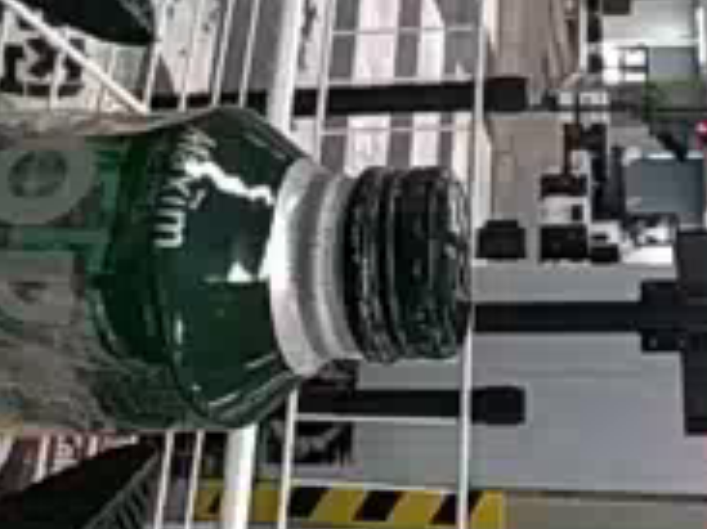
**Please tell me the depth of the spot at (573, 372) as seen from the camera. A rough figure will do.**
roughly 1.99 m

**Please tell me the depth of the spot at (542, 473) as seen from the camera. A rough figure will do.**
roughly 1.95 m

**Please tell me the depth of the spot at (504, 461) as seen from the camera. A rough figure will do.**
roughly 1.98 m

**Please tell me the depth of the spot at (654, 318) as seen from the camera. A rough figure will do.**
roughly 1.19 m

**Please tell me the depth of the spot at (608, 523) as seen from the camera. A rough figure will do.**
roughly 1.86 m

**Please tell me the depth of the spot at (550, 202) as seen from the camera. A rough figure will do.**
roughly 8.24 m

